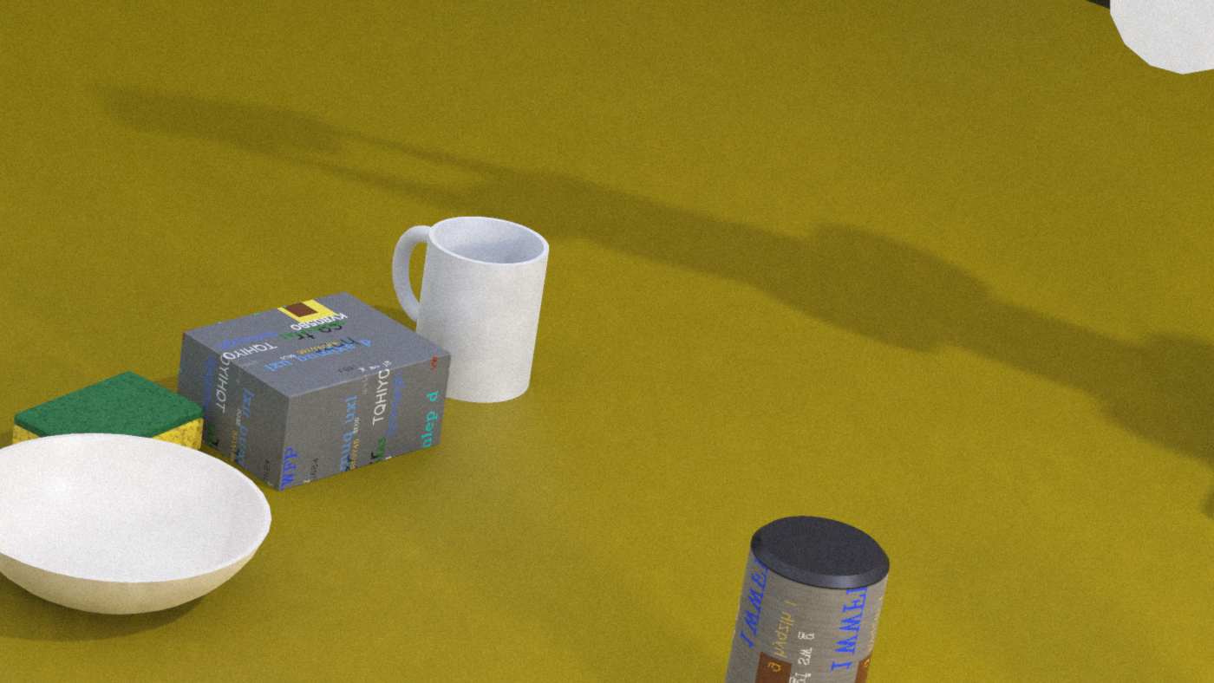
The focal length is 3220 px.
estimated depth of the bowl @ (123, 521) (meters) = 1.7
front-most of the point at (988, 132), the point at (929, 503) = point at (929, 503)
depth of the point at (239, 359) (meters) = 1.7
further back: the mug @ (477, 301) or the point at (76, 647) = mug @ (477, 301)
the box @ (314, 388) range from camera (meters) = 1.7
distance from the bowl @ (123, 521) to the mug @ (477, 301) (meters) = 0.3
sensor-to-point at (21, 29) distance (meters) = 2.3
